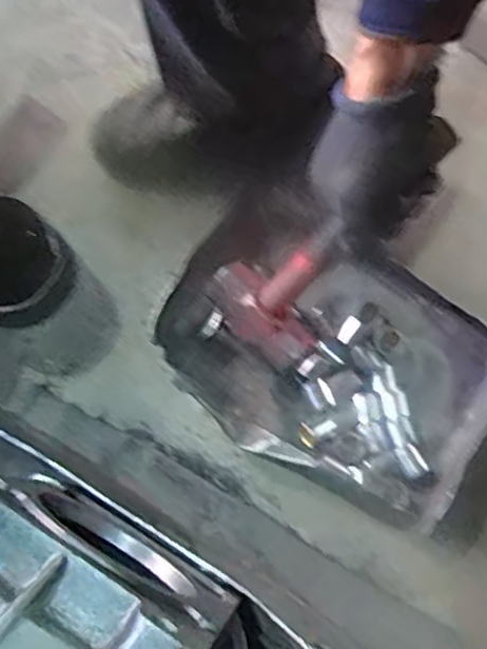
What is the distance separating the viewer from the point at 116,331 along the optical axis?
2.274ft

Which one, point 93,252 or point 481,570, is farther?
point 93,252

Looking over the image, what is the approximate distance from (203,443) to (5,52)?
1.503 feet

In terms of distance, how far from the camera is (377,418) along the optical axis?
651mm

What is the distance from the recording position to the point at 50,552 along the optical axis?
1.187ft

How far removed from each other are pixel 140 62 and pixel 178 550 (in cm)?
47.9

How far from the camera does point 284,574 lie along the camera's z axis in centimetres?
61.9

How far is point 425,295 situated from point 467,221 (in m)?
0.101

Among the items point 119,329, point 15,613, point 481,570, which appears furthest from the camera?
point 119,329

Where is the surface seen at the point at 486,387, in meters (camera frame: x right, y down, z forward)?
(0.220, 0.056, 0.658)

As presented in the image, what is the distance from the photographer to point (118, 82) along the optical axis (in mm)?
724

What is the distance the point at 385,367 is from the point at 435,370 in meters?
0.047

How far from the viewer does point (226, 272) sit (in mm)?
603

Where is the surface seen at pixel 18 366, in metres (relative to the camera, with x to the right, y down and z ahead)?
(-0.212, 0.039, 0.681)

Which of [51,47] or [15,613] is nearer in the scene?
[15,613]

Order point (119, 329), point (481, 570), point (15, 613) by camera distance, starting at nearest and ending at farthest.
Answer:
point (15, 613), point (481, 570), point (119, 329)

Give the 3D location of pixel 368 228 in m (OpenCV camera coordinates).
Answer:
(0.086, -0.066, 0.492)

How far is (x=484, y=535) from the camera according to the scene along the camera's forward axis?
61.9 cm

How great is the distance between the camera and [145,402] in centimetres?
68.1

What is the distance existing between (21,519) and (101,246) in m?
0.373

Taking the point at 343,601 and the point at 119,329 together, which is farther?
the point at 119,329

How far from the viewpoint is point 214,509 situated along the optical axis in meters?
0.644

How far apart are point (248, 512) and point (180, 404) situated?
117mm
